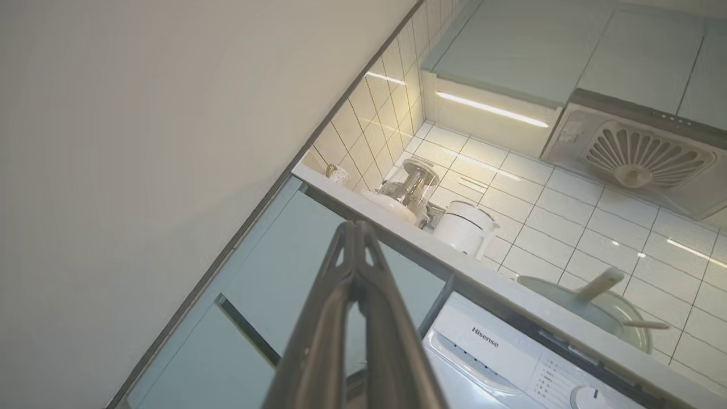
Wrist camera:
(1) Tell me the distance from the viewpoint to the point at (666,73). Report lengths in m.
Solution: Around 0.848 m.
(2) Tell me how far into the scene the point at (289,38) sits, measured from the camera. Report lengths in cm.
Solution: About 68.5 cm from the camera.
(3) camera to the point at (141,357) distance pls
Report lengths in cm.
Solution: 76.9 cm.
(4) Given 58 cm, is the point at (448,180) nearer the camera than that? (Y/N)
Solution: N
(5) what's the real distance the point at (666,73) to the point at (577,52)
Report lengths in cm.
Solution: 27.9 cm
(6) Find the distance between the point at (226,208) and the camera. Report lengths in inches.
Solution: Its depth is about 30.9 in.
